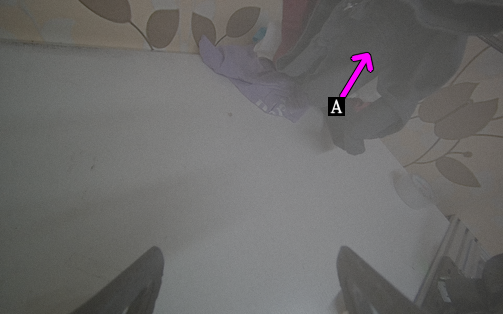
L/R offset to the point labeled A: Right 23.8 cm
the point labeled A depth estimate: 35.0 cm
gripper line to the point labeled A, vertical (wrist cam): Up 10.0 cm
